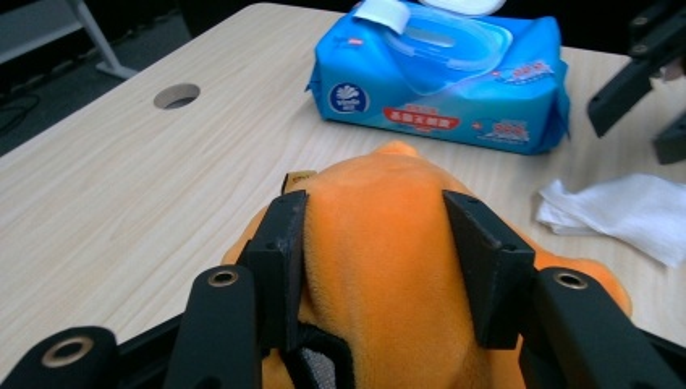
Input: How far is the spot at pixel (371, 371) to the spot at pixel (395, 213)? Report lengths in inches.
Output: 1.5
Input: Let me know the depth of the spot at pixel (395, 213). Report lengths in inches.
Output: 3.6
Input: Pick the nearer of the spot at pixel (432, 286) and the spot at pixel (620, 234).
Output: spot at pixel (432, 286)
Input: From this vantage point, how far off is the spot at pixel (127, 252)? Report lengths in inches.
Output: 9.8
Input: The spot at pixel (271, 193) and the spot at pixel (301, 122): distance? Report lengths in inches.
Output: 3.5
Input: What depth would a depth sensor at the camera report for the spot at pixel (271, 193)? Report lengths in inches.
Output: 10.8
Input: Guess how far the spot at pixel (371, 371) is from the lens. Report lengths in inches.
Output: 3.0
Input: distance camera the spot at pixel (301, 122)
Report lengths in inches.
Output: 13.0
